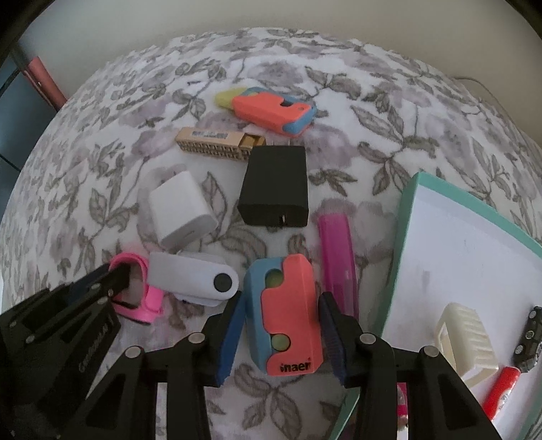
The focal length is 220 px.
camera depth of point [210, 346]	70 millimetres
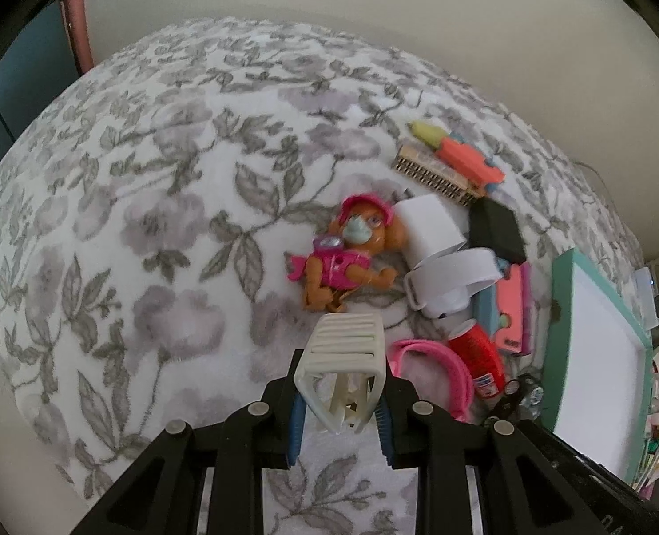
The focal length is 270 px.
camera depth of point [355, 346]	98 millimetres
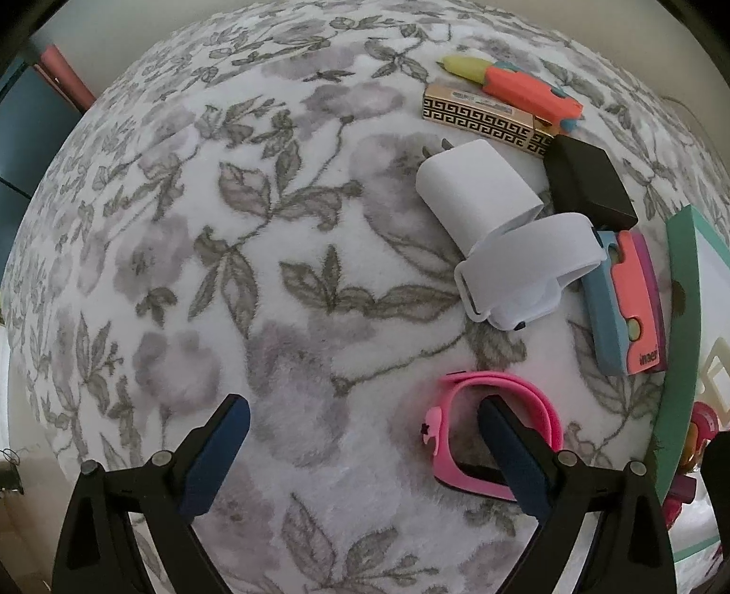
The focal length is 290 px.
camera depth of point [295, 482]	105 millimetres
